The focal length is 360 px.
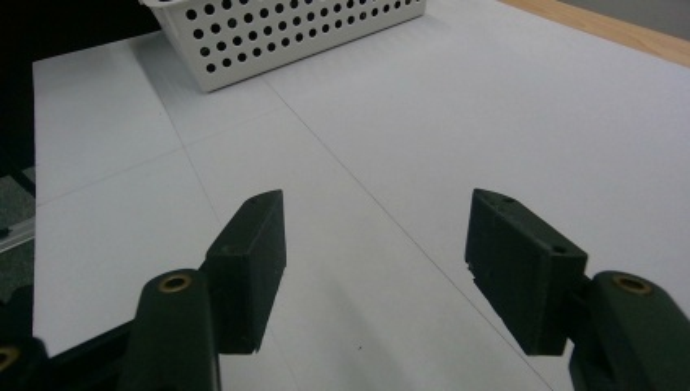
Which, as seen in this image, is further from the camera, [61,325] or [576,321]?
[61,325]

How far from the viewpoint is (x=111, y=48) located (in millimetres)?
408

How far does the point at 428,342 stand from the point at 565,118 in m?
0.21

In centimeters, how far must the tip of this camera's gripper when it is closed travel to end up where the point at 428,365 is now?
9.6

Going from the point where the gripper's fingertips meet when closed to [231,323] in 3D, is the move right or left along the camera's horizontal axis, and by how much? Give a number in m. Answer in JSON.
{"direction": "left", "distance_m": 0.032}

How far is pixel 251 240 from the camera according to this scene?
0.08 metres

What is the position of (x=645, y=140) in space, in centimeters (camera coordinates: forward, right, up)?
(24.9, 21.4, 3.8)

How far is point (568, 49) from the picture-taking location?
0.34 metres

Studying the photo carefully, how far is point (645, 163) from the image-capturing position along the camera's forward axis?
0.772ft

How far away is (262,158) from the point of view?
267 millimetres

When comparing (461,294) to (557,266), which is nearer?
(557,266)

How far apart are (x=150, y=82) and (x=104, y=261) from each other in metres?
0.21

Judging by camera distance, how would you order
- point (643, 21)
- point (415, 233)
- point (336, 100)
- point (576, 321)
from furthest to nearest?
1. point (643, 21)
2. point (336, 100)
3. point (415, 233)
4. point (576, 321)

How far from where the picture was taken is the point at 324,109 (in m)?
0.30

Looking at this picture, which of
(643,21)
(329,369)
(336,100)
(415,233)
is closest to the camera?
(329,369)

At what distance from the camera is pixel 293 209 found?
0.23m

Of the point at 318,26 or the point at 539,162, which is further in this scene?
the point at 318,26

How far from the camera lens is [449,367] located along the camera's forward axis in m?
0.16

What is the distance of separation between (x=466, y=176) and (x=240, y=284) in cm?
20.0

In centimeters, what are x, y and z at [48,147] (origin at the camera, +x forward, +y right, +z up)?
(29.5, -24.9, 4.0)

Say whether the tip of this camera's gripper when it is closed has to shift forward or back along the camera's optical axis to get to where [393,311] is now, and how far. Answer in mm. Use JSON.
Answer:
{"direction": "forward", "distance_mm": 71}

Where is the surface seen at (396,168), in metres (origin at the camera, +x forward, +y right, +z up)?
(0.250, 0.037, 0.019)

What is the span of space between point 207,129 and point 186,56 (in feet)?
0.22

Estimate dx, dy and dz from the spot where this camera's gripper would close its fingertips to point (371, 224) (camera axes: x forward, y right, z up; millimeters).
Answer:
(108, 8, -12)

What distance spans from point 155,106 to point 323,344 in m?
0.27

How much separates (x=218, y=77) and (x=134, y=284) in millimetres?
199

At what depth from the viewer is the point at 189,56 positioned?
0.979ft
